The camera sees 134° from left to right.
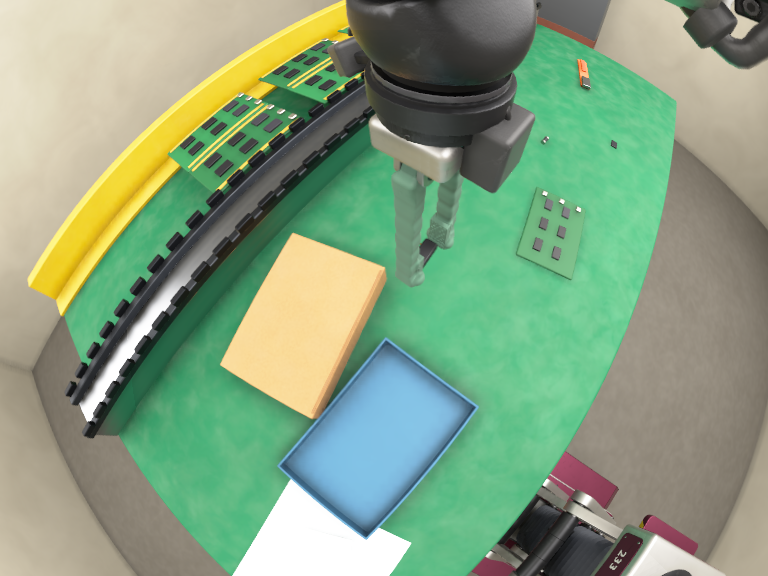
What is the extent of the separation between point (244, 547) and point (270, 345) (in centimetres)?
37.3

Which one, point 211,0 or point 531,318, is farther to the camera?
point 211,0

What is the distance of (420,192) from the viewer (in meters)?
0.17

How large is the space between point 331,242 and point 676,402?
169.2 cm

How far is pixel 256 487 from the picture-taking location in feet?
1.48

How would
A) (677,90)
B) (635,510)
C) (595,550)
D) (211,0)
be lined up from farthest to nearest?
(677,90)
(211,0)
(635,510)
(595,550)

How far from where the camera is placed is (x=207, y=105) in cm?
73.1

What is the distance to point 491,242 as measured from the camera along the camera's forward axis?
58.2 cm

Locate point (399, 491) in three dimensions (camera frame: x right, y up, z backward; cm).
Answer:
(2.4, -31.1, -43.7)

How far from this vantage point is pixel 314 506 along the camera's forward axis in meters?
0.44

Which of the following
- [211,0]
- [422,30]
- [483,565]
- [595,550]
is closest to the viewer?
[422,30]

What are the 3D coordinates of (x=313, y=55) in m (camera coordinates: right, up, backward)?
(-0.187, 0.616, -0.707)

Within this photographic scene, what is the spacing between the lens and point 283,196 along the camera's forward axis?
551 millimetres

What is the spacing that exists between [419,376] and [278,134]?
20.37 inches

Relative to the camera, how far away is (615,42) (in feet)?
4.79

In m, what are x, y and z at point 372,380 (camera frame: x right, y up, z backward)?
(-0.018, -0.146, -0.504)

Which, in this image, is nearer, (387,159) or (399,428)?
(399,428)

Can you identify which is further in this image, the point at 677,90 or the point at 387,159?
the point at 677,90

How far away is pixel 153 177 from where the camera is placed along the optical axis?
0.71m

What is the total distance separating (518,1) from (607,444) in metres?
1.53

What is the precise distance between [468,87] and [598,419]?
4.798ft

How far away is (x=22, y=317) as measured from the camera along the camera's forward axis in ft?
3.83

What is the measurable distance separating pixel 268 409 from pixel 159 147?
0.74m
